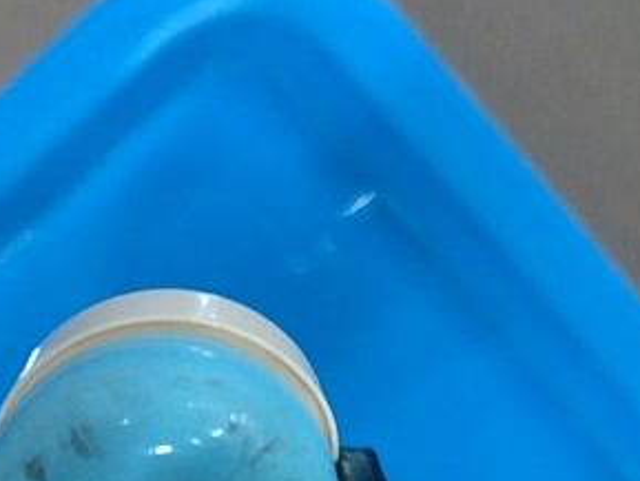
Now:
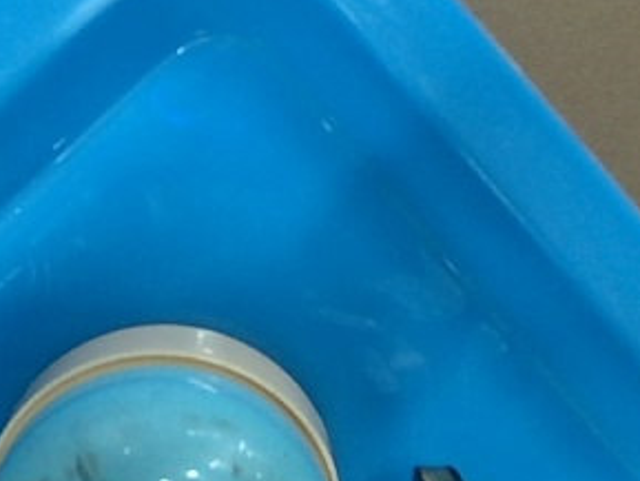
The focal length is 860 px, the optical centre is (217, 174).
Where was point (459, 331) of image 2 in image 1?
[427, 291]
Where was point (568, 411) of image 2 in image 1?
[513, 354]
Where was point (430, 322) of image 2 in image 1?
[404, 284]
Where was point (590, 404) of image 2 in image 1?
[530, 348]
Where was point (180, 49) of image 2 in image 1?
[205, 70]
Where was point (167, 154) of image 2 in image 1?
[194, 152]
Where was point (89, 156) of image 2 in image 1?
[132, 154]
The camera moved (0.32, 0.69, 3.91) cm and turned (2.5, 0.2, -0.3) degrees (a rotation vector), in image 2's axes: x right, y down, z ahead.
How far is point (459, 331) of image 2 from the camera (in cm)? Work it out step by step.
Same point in image 1: (427, 291)
Lens distortion: small
Without the rotation = (427, 291) rotated by (-2.5, -0.2, 0.3) degrees = (425, 330)
Shift in x = 425 - 459 = -34 px
Pixels from centre = 425 - 217 = 208 px
Depth = (focal length · move right - pixels from centre · move ahead) / shift = (860 · 0.32 - 208 · 3.91) / (-34) = (275.2 - 813.28) / (-34) = -538.08 / (-34) = 15.8 cm
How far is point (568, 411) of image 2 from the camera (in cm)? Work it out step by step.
Same point in image 1: (513, 354)
Lens distortion: small
Without the rotation = (513, 354) rotated by (-2.5, -0.2, 0.3) degrees = (512, 395)
Shift in x = 512 - 568 = -56 px
Pixels from centre = 512 - 217 = 295 px
Depth = (focal length · move right - pixels from centre · move ahead) / shift = (860 · 0.32 - 295 · 3.91) / (-56) = (275.2 - 1153.45) / (-56) = -878.25 / (-56) = 15.7 cm
